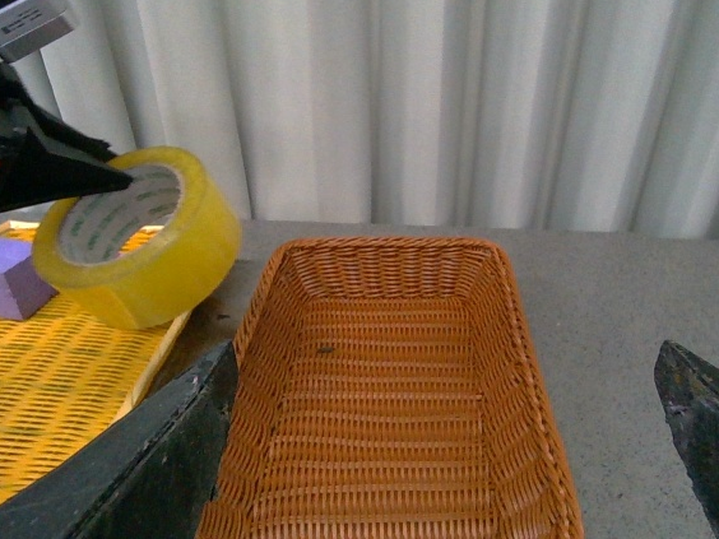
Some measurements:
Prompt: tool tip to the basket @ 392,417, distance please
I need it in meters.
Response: roughly 0.337 m

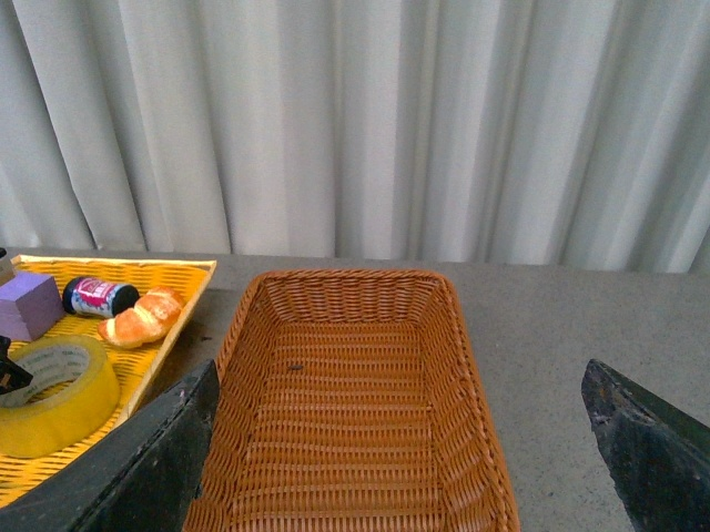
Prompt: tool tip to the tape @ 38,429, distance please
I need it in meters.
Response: roughly 0.413 m

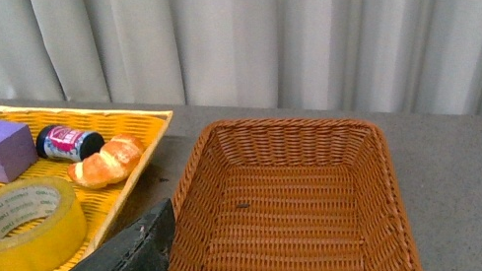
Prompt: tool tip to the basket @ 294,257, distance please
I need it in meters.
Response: roughly 0.337 m

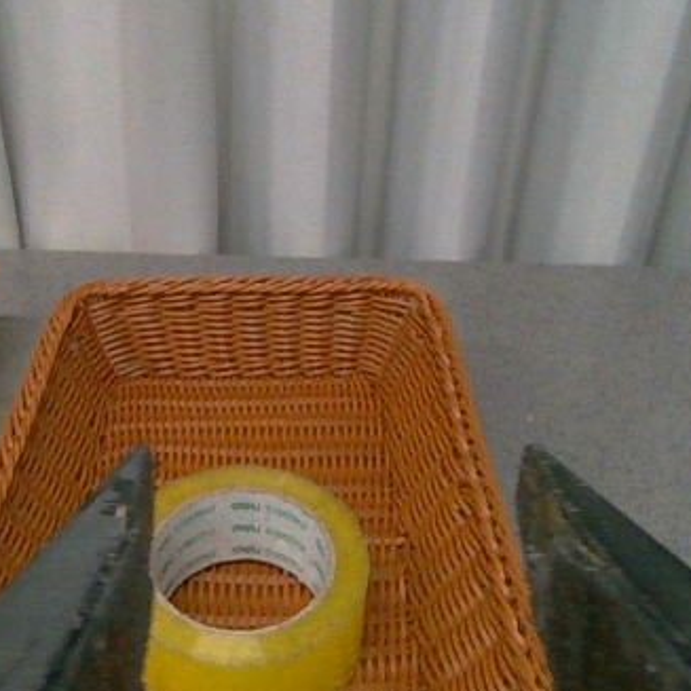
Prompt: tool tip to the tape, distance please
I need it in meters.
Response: roughly 0.267 m

